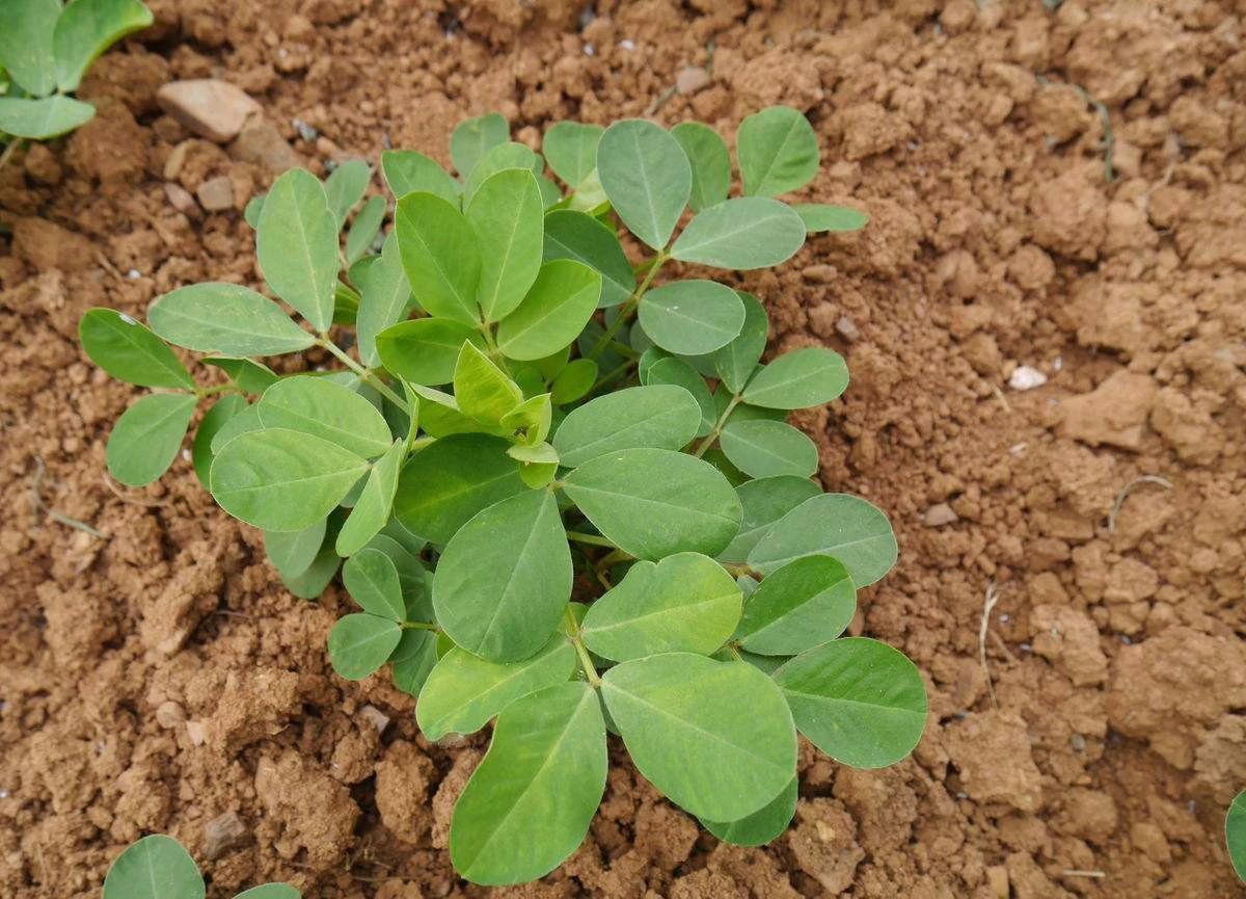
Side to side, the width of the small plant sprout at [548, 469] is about eighteen centimetres.
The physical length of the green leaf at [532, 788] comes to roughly four centimetres.
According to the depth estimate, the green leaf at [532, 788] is twenty-two centimetres from the camera.
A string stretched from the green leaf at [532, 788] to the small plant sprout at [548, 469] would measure six centimetres.
